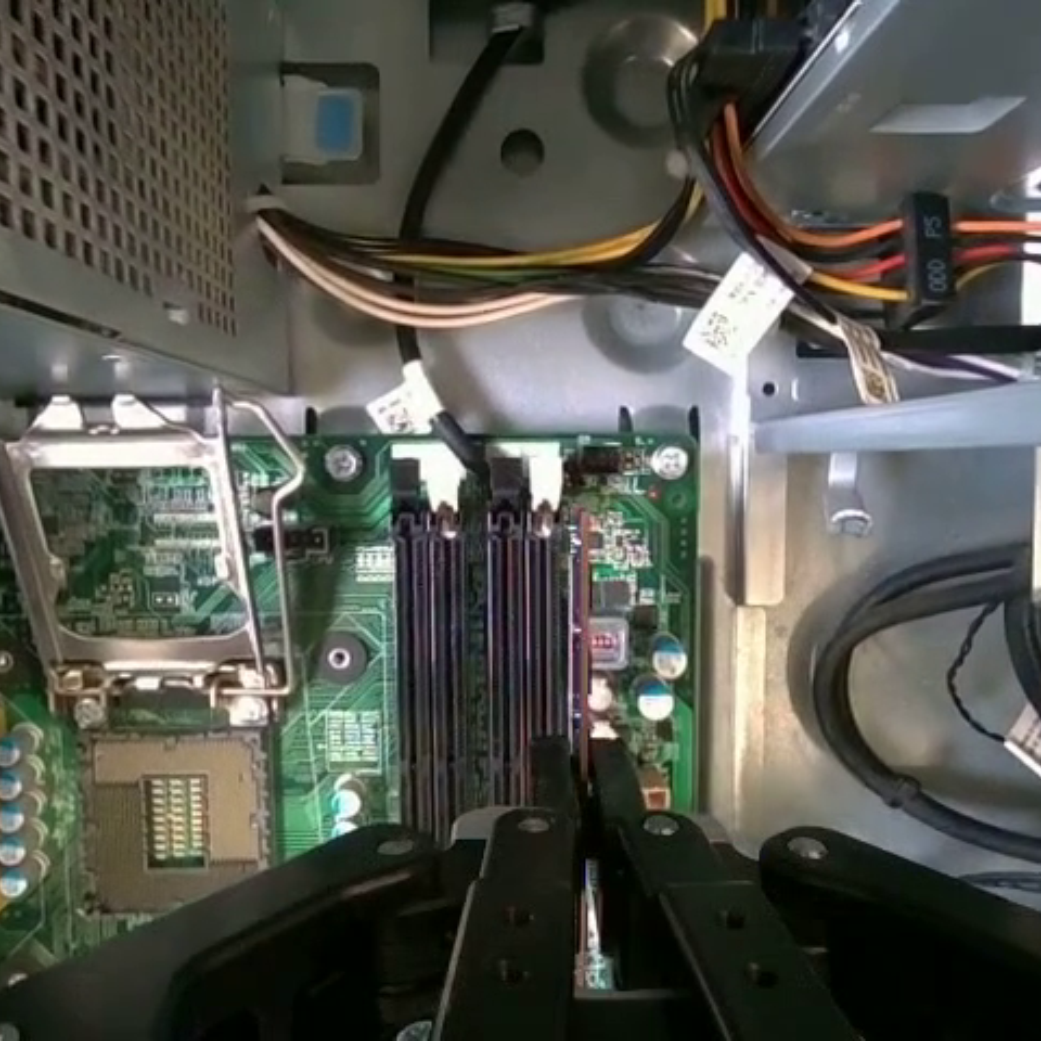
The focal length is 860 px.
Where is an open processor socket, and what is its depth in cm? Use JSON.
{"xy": [170, 803], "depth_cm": 19.2}
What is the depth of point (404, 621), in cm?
18.7
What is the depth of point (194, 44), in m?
0.136
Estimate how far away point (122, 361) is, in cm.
12.0
